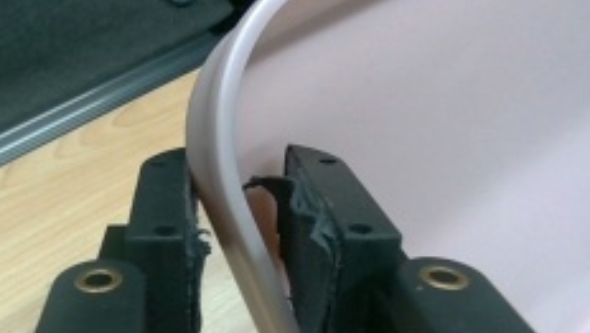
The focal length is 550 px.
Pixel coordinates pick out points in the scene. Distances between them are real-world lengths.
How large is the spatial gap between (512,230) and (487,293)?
4.25 inches

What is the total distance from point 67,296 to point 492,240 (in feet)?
0.45

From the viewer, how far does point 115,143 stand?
0.37m

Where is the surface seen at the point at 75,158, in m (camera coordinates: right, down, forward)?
(-0.150, -0.006, 0.358)

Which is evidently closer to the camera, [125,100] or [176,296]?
[176,296]

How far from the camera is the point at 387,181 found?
0.15 m

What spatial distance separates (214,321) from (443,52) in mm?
201

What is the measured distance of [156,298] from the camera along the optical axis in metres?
0.08

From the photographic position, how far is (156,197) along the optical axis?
0.301 feet

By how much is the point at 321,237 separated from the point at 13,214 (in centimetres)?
29.8

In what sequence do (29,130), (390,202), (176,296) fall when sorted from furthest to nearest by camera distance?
(29,130)
(390,202)
(176,296)

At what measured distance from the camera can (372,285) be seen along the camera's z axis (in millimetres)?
82

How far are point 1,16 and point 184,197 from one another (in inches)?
62.86

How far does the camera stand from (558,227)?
18.3 centimetres

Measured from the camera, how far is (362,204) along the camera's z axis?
0.295ft

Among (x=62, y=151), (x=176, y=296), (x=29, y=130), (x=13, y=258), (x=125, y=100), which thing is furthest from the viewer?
(x=125, y=100)

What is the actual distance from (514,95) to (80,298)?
0.15 meters

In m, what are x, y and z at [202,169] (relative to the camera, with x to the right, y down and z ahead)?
(-0.017, 0.001, 0.102)

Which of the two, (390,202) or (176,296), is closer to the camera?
(176,296)

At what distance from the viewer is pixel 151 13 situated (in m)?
1.50

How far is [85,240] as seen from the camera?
320 millimetres

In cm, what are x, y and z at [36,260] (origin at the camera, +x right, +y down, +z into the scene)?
(-15.4, 5.6, 30.6)

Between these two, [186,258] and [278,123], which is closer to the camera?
[186,258]
